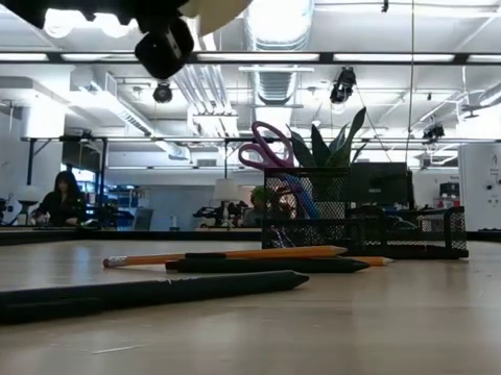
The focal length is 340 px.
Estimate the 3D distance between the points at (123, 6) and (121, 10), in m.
0.005
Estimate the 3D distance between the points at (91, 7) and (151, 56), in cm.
6.7
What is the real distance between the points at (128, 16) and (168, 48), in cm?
5.5
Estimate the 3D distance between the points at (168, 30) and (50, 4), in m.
0.115
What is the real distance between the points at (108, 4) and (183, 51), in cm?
9.1
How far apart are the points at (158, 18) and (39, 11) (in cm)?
14.4
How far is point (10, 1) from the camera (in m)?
0.327
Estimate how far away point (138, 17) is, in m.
0.324
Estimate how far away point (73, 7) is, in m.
0.337
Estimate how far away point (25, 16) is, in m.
0.340
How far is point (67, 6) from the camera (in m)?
0.337
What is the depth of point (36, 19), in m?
0.349
